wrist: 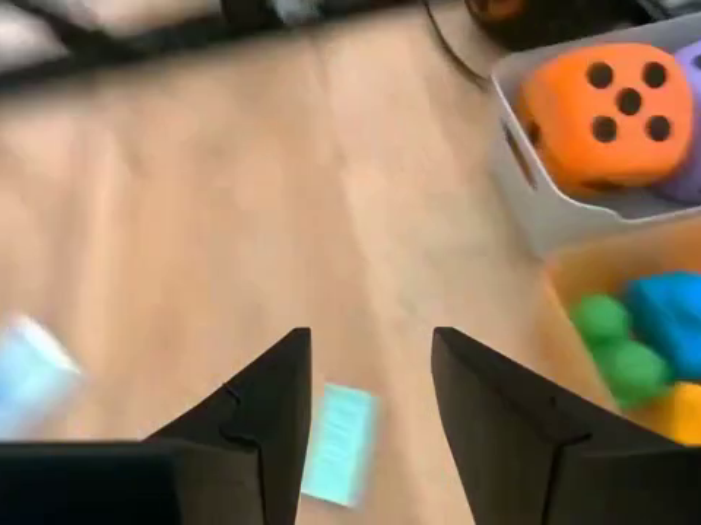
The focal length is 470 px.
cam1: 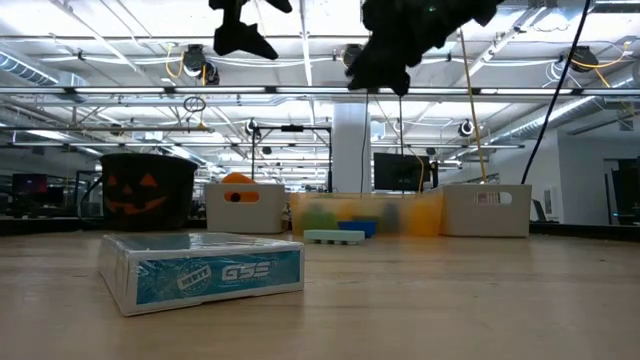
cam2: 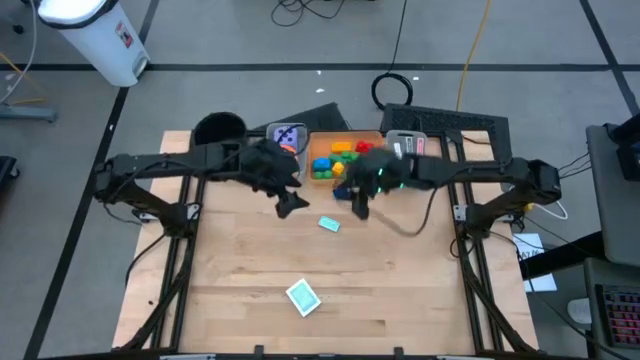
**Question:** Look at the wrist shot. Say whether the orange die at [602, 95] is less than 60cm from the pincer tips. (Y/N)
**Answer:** Y.

